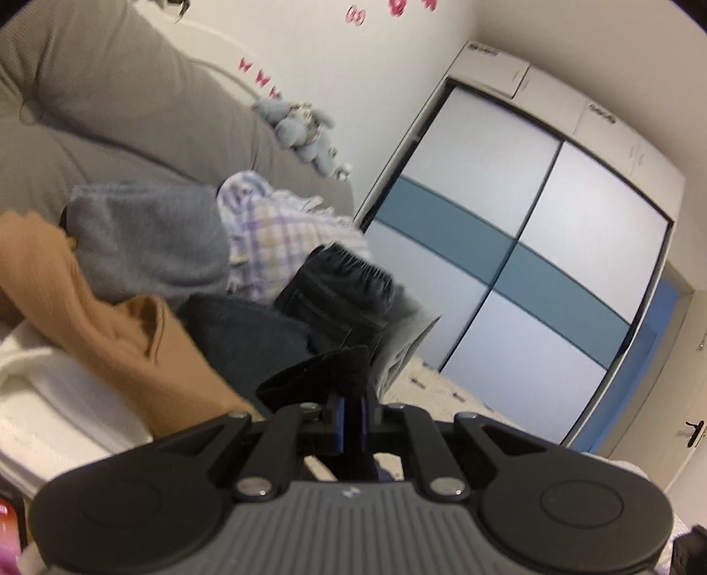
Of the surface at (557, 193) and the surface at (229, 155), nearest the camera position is the surface at (229, 155).
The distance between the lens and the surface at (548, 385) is 1.5 meters.
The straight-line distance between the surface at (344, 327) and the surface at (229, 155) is 0.4 meters.
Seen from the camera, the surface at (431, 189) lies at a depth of 1.7 meters.
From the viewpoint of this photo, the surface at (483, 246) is 1.6 meters away.
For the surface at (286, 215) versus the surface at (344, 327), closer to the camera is the surface at (344, 327).
